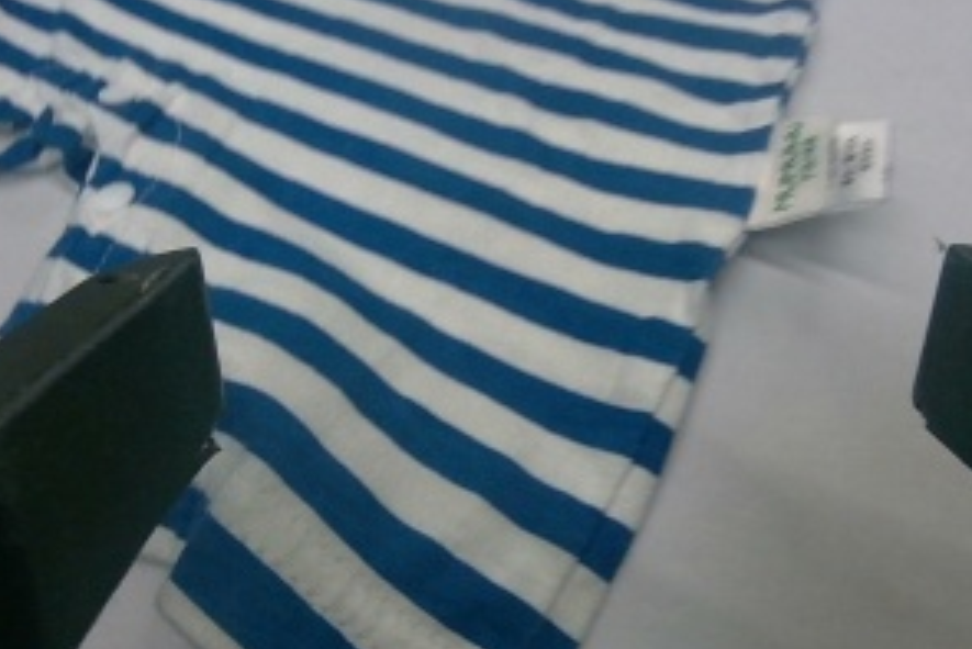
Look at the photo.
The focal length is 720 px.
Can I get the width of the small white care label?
2.3 cm
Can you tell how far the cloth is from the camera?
18.0 cm
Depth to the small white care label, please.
14.7 cm
